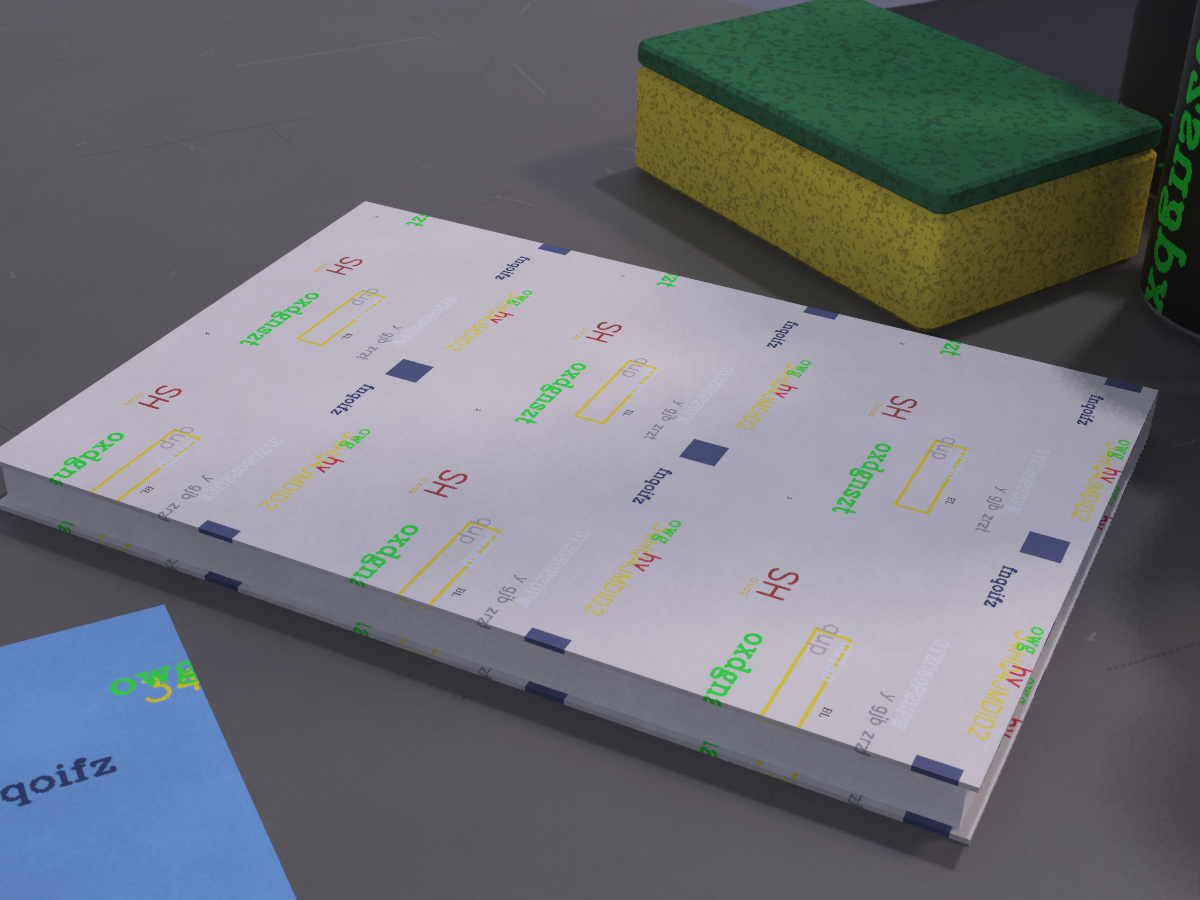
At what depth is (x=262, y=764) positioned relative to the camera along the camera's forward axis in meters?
0.266

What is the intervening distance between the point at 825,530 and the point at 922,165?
0.361 ft

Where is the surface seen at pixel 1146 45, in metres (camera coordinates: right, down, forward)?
(0.134, -0.099, 0.428)

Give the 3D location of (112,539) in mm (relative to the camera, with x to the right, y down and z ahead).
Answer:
(-88, 16, 313)

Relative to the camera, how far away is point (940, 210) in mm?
368

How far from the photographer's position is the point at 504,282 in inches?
14.87

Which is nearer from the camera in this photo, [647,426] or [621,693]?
[621,693]

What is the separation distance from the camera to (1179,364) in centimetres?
37.6

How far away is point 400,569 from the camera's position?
0.290 meters

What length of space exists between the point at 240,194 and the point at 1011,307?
192mm

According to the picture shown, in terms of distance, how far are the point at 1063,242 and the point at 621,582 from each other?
164mm

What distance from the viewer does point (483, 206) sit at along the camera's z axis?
0.437 meters

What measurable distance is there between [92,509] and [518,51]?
26.4 centimetres

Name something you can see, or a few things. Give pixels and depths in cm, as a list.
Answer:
- sponge (895,155): 38.0 cm

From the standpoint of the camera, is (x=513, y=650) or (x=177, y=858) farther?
(x=513, y=650)

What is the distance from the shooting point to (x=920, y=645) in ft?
0.903

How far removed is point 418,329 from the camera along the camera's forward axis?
359 millimetres

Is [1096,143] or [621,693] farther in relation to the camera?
[1096,143]
